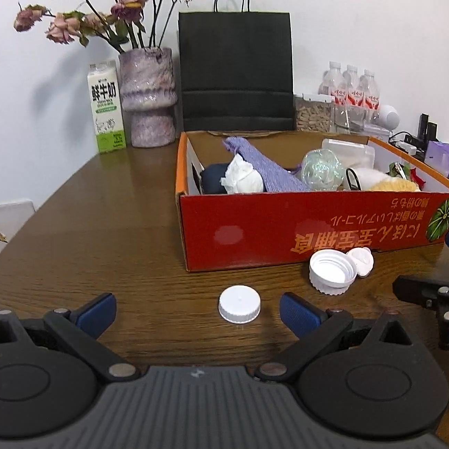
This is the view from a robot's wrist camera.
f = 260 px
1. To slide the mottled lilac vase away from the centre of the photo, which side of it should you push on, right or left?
right
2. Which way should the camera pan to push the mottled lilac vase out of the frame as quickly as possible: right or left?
right
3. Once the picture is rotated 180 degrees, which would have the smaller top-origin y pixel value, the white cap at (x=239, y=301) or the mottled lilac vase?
the white cap
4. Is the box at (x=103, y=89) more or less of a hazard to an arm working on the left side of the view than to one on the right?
more
